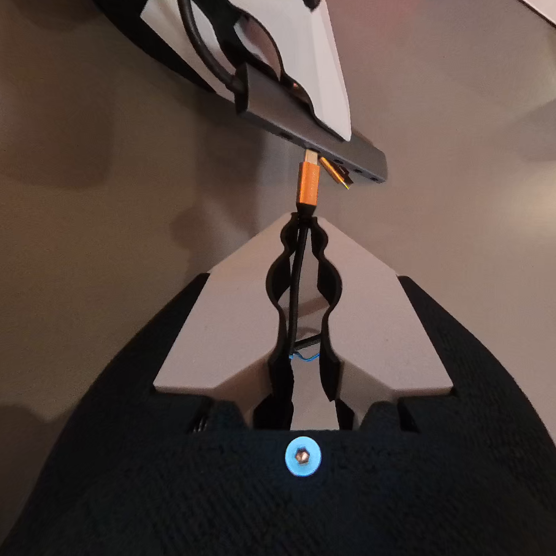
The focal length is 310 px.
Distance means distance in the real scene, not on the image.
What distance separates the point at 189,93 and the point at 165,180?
5.2 cm

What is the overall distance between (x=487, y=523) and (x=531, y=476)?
1.4 centimetres

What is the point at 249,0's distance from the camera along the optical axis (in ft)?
0.342

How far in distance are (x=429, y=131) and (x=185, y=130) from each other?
18.1 cm

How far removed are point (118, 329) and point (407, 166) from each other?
0.682ft

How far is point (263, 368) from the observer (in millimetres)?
73

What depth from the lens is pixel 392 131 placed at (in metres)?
0.207

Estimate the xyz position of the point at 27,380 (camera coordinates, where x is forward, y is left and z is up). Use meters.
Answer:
(0.145, 0.104, -0.041)

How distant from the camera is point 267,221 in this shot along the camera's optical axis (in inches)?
7.00

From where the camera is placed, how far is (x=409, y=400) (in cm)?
6.3

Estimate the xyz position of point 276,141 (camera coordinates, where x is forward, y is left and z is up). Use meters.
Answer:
(0.179, 0.000, 0.084)

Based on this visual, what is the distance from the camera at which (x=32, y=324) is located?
145mm

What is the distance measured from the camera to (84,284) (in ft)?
0.494

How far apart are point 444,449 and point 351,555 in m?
0.021

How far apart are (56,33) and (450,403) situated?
0.216 metres

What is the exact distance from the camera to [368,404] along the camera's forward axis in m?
0.071

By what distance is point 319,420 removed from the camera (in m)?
0.188

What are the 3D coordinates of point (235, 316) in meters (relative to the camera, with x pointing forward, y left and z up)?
(0.085, 0.011, -0.009)
